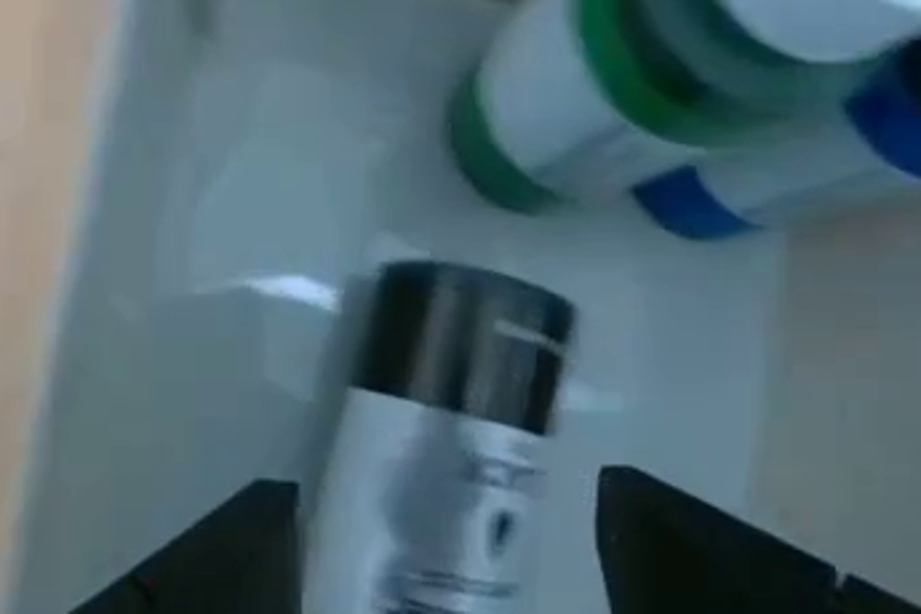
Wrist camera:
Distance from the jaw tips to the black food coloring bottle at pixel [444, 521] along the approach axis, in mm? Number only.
11
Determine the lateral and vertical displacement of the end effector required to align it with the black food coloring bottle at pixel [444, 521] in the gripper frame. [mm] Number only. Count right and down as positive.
(0, 10)
